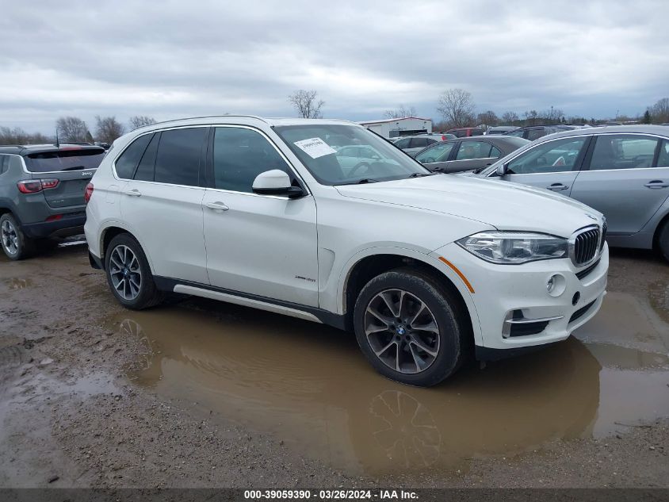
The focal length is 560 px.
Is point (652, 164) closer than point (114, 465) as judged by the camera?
No

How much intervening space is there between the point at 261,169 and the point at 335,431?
2.16 metres

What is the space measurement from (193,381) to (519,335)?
2.33 meters

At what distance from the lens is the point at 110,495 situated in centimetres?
289

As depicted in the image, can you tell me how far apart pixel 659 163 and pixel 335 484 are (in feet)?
18.5

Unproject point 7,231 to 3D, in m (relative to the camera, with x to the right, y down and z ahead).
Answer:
(-5.17, -0.31, 8.93)

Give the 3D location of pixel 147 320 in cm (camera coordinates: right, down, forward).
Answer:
(-183, 69, 555)

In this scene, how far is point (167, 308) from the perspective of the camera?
588 centimetres

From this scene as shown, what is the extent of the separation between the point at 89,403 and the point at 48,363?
98 centimetres

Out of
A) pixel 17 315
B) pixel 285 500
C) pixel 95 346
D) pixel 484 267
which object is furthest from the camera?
pixel 17 315

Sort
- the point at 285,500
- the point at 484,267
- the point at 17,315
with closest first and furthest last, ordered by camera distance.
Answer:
the point at 285,500 → the point at 484,267 → the point at 17,315

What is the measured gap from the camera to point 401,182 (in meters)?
4.38

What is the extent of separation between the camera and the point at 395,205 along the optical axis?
3806 mm

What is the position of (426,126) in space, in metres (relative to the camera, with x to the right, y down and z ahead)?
(9.45, -12.74, 57.81)

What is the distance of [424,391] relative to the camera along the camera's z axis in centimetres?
379

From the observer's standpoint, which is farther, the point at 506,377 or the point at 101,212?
the point at 101,212

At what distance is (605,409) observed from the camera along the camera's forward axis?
349 cm

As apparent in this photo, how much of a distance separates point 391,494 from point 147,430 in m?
1.60

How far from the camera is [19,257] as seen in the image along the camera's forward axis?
8777 millimetres

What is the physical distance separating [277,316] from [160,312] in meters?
1.25

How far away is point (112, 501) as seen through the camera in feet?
9.32

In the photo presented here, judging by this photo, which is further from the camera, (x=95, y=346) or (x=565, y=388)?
(x=95, y=346)

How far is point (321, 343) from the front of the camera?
4.76 meters
